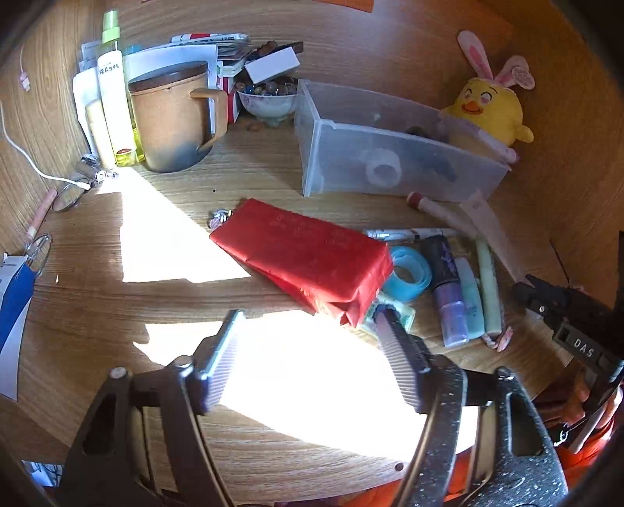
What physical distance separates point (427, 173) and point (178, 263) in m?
0.246

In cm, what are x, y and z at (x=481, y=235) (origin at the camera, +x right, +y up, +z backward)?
(16.6, 1.6, -19.3)

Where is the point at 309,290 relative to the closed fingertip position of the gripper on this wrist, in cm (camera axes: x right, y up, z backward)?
(-0.1, 1.3, -0.3)

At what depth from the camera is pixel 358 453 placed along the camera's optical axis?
9.9 centimetres

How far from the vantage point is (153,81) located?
0.138 metres

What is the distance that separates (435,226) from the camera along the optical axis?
0.226 m

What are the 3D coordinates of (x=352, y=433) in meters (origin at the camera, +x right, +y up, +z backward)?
(0.023, -0.104, -0.107)

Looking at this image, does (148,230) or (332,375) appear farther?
(148,230)

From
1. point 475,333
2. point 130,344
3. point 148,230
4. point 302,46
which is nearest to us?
point 130,344

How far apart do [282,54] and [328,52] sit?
4.14 inches

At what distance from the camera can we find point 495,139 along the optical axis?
268mm

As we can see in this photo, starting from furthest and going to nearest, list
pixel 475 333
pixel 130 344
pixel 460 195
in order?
1. pixel 460 195
2. pixel 475 333
3. pixel 130 344

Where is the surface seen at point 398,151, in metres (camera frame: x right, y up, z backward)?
(0.079, 0.091, -0.193)

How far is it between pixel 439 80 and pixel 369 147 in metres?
0.356

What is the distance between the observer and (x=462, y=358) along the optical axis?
141 millimetres

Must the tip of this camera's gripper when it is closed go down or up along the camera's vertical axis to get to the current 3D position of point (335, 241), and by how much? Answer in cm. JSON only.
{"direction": "up", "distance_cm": 4.2}

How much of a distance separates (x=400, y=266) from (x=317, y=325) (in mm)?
82

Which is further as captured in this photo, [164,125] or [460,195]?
[460,195]

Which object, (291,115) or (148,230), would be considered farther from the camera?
(291,115)

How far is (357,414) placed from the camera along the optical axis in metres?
0.115

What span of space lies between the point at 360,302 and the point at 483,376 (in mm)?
78

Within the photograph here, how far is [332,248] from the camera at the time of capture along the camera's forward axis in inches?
5.87

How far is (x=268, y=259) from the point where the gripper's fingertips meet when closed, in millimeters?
46

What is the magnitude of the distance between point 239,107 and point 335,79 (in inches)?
7.01

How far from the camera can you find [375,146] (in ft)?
0.614

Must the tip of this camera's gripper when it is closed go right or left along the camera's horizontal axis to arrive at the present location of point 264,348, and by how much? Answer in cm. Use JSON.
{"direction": "left", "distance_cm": 2.9}

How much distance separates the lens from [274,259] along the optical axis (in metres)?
0.151
